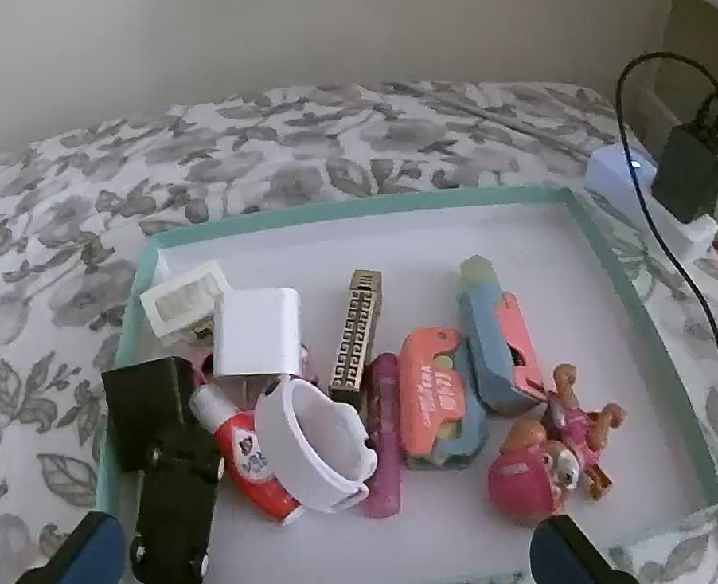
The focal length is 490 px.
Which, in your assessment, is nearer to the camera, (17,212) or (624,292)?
(624,292)

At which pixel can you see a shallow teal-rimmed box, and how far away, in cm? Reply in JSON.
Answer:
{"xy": [645, 323], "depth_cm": 24.9}

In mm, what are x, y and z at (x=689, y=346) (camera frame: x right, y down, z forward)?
(217, 26, 267)

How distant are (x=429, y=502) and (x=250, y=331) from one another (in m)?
0.12

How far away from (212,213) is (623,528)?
344mm

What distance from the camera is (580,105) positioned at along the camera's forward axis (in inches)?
18.90

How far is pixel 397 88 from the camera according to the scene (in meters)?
0.50

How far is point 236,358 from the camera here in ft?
0.73

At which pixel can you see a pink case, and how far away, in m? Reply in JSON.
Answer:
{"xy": [435, 406], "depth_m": 0.221}

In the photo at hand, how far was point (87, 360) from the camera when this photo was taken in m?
0.28

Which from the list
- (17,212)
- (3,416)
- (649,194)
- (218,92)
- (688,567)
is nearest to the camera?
(688,567)

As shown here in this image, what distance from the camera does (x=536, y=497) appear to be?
0.18m

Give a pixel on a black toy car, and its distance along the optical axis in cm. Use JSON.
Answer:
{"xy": [172, 522], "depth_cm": 17.9}

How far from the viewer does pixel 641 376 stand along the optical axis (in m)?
0.25

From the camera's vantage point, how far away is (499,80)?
21.70 inches

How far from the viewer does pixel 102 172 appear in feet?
1.44

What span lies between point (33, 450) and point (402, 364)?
0.23m

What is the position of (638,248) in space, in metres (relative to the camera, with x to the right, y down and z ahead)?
(0.211, -0.041, 0.328)

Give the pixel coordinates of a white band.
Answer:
(315, 442)

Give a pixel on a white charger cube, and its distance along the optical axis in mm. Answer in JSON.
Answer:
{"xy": [255, 331], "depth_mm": 228}

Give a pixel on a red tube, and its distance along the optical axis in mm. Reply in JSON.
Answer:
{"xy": [255, 466], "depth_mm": 202}

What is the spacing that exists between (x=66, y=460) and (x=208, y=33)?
0.48 metres
